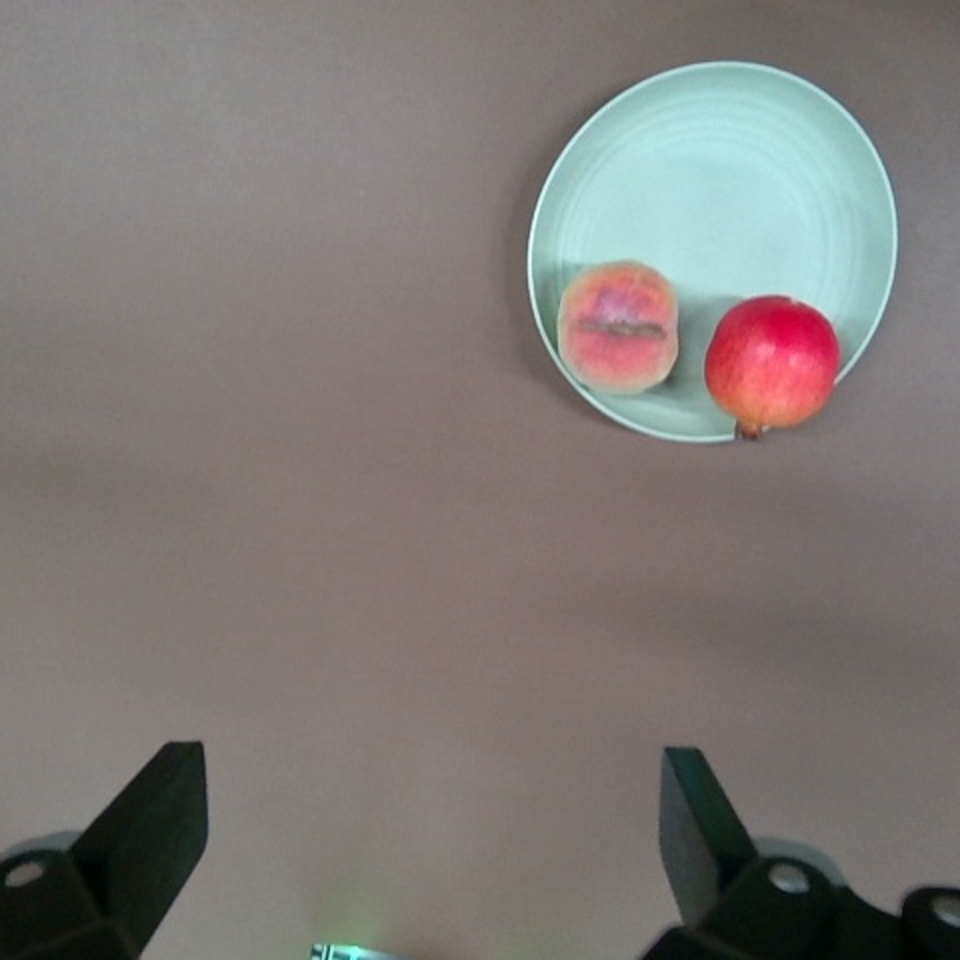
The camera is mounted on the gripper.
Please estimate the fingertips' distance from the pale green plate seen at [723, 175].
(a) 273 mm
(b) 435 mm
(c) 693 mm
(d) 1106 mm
b

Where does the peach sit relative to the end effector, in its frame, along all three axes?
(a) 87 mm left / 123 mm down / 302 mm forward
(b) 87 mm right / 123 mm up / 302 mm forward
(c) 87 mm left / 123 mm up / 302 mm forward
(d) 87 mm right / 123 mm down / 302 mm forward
b

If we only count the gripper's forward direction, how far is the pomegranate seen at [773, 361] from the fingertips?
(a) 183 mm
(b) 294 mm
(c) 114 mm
b

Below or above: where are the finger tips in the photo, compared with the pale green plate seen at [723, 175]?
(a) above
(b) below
b

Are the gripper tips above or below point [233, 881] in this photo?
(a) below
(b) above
b

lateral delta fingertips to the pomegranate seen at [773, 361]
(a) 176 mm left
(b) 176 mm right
b

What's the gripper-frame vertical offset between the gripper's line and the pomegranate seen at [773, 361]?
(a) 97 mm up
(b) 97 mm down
a

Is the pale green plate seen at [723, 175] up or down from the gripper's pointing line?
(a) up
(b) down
a

